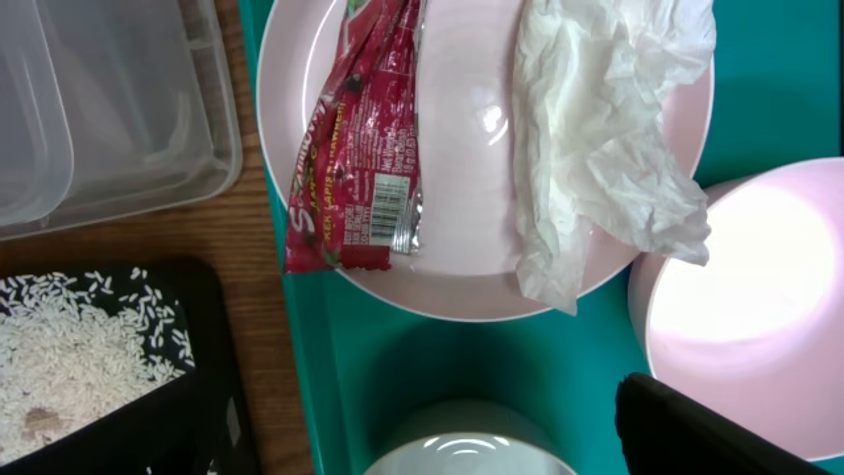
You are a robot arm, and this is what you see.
What is the full left/right, up/down, forward/back move of the jaws toward the red wrapper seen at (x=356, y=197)? Tell me briefly.
Head 2.9 cm left, 0.6 cm up and 10.7 cm forward.
What's the horizontal offset of the large plate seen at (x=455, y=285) from the tool tip in this view? Tell me briefly.
1.6 cm right, approximately.
How far ahead of the fingertips is the white tissue, measured along the gripper's pointing direction? Tell me briefly.
Close to 9.9 cm.
Sideways adjustment for the white tissue? Tell me briefly.
It's 6.8 cm right.
Along the gripper's axis, how far is the large plate ahead of the jaws? Tell me briefly.
The large plate is 10.3 cm ahead.
